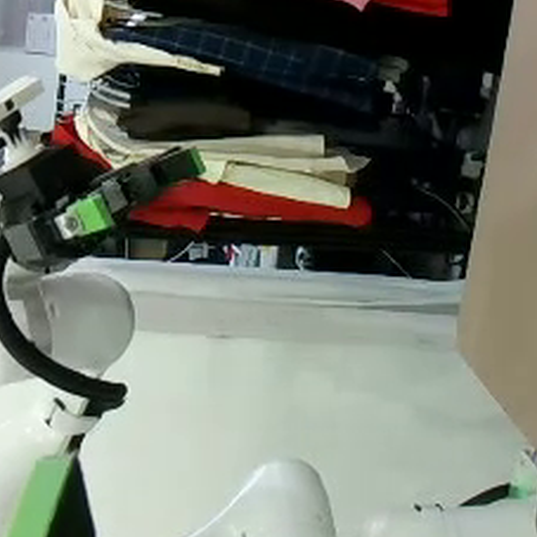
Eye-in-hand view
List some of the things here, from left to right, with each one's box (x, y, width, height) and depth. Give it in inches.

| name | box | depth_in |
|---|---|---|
| plaid shirt | [104, 21, 277, 93] | 76.6 |
| clothes rack | [121, 218, 352, 37] | 86.8 |

